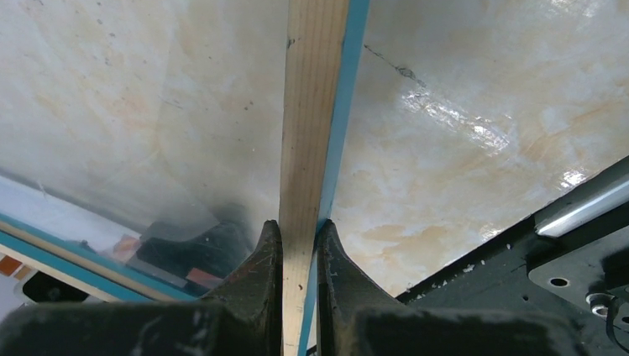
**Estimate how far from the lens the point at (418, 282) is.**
It's about 0.240 metres away.

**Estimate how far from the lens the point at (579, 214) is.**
It's about 0.154 metres away.

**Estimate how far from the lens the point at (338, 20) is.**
It's about 0.084 metres away.

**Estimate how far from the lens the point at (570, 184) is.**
It's about 0.147 metres away.

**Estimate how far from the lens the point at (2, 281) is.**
It's about 0.787 metres away.

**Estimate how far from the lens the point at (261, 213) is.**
It's about 0.247 metres away.

